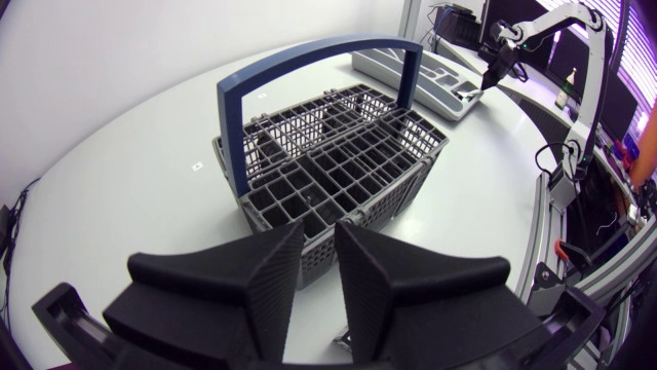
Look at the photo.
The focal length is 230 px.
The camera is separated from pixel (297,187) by 0.188 m.
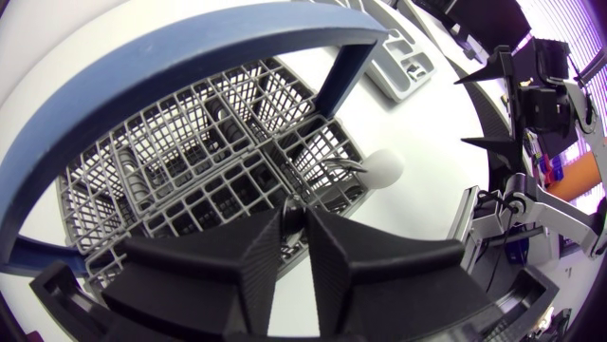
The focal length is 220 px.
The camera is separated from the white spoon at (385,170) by 0.133 m.
